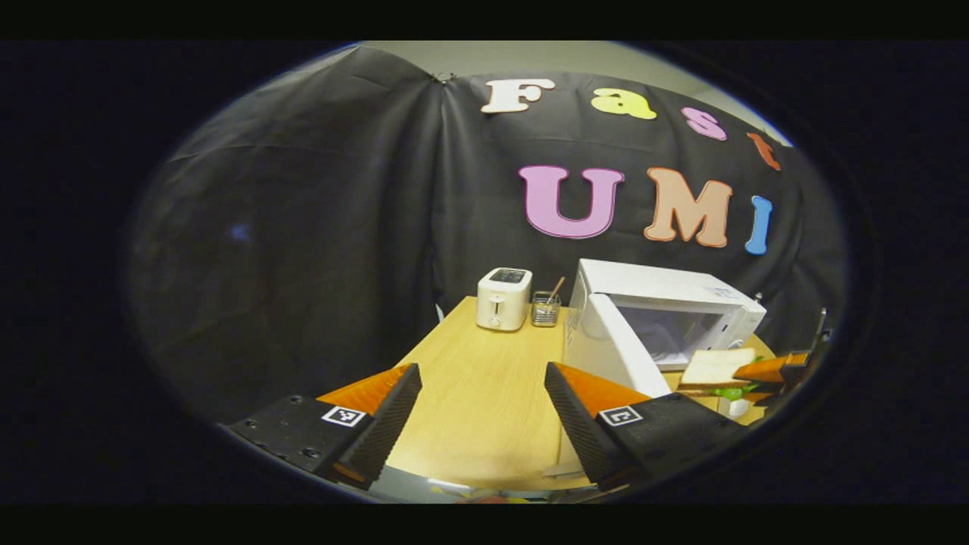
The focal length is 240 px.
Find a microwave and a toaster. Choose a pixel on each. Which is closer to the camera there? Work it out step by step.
Microwave: pixel (668, 305), depth ≈ 31.2 cm
Toaster: pixel (503, 286), depth ≈ 58.4 cm
Compare the depths: 31.2 < 58.4
Closer to the camera: microwave
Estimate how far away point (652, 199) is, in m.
0.565
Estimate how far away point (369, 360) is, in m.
0.616
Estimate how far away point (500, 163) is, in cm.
70.6
